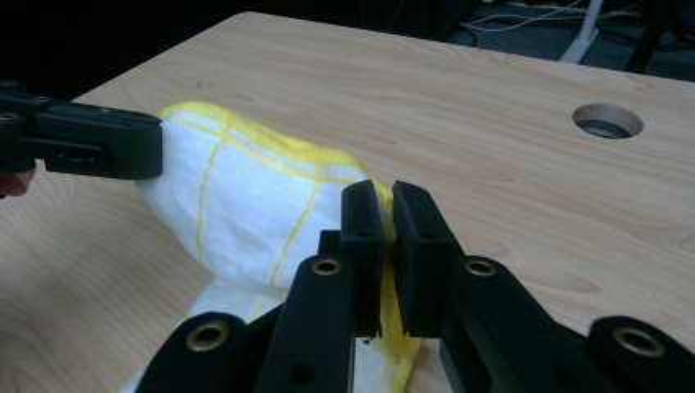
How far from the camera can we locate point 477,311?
0.060 metres

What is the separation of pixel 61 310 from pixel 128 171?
167 millimetres

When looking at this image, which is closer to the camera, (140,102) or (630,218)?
(630,218)

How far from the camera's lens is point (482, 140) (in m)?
0.296

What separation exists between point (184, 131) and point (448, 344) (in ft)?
0.369

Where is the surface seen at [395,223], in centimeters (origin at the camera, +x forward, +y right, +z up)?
(9.5, 1.3, -0.7)

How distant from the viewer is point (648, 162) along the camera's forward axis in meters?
0.255

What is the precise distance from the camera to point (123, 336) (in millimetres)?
216

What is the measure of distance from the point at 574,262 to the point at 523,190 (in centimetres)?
6.2

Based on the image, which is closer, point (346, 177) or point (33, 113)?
point (346, 177)

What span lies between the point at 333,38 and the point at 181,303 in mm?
383

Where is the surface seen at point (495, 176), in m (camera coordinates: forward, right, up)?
(0.267, 0.112, 0.015)

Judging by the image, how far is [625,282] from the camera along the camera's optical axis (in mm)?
199

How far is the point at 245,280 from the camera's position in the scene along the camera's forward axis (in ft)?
0.393

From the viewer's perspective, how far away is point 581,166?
0.860 feet

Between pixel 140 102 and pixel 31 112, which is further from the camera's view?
pixel 140 102

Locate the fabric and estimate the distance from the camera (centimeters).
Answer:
(246, 197), 11.7 centimeters

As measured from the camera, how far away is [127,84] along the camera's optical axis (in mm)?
463
